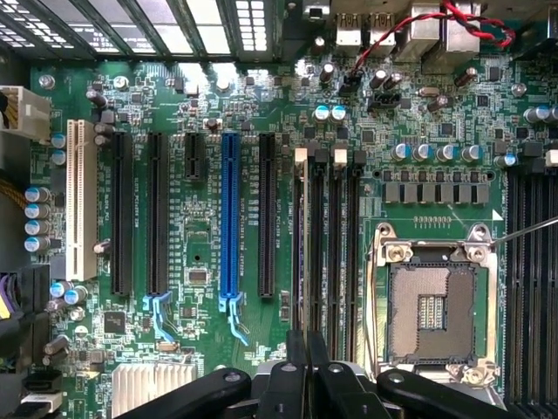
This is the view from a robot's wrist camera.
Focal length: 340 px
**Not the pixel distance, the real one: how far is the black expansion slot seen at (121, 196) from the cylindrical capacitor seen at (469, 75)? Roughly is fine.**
202 mm

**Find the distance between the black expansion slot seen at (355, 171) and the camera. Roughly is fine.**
185 mm

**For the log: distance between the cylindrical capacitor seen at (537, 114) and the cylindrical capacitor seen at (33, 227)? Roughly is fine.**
286 mm

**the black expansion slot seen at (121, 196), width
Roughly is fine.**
11 mm

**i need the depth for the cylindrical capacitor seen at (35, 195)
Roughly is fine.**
185 mm

